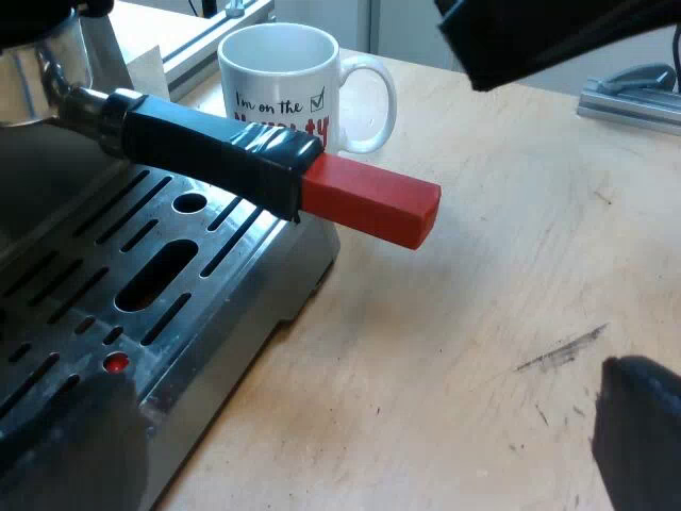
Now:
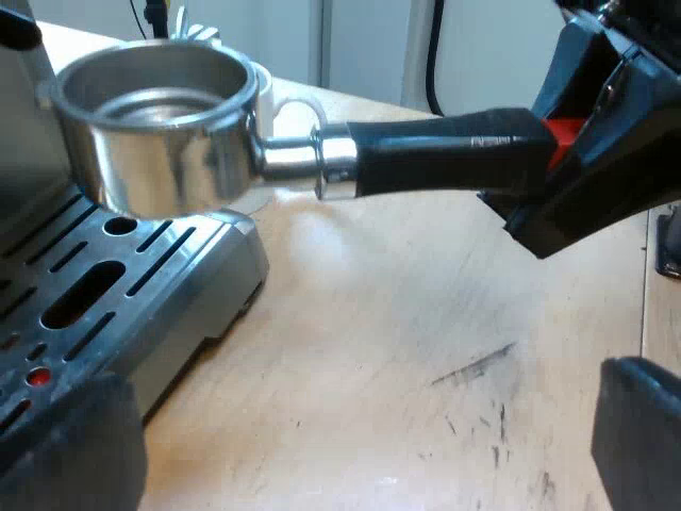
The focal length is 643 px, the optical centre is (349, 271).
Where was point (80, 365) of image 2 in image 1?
[157, 350]
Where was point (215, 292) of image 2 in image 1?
[289, 272]
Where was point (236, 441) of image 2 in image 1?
[315, 428]
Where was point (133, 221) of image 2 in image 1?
[202, 198]
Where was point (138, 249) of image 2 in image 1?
[209, 228]
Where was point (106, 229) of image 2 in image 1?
[176, 206]
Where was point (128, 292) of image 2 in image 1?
[202, 272]
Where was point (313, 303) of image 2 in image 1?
[385, 283]
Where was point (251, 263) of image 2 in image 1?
[323, 241]
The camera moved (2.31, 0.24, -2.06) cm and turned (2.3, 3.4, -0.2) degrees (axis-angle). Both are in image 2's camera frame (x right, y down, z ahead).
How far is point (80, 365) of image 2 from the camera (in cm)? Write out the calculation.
Match in image 1: (157, 350)
Lens distortion: small
Without the rotation = (157, 350) rotated by (-2.3, -3.4, 0.2) degrees = (113, 377)
Disparity in x = 113 - 80 = 33 px
Pixels from centre = 113 - 349 = -236 px
Depth = (focal length × move right - pixels from centre × move ahead) / disparity = (643 × 2.31 - (-236) × (-2.06)) / 33 = (1485.33 - 486.16) / 33 = 999.17 / 33 = 30.3 cm
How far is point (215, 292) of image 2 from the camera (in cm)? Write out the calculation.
Match in image 1: (289, 272)
Lens distortion: small
Without the rotation = (289, 272) rotated by (-2.3, -3.4, 0.2) degrees = (250, 298)
Disparity in x = 250 - 215 = 35 px
Pixels from centre = 250 - 349 = -99 px
Depth = (focal length × move right - pixels from centre × move ahead) / disparity = (643 × 2.31 - (-99) × (-2.06)) / 35 = (1485.33 - 203.94) / 35 = 1281.39 / 35 = 36.6 cm
